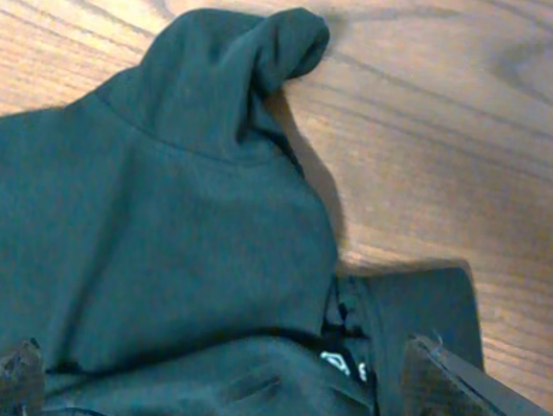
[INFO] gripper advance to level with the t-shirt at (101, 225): 19.6 centimetres
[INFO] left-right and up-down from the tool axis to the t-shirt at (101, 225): 7.8 centimetres to the left and 6.5 centimetres down
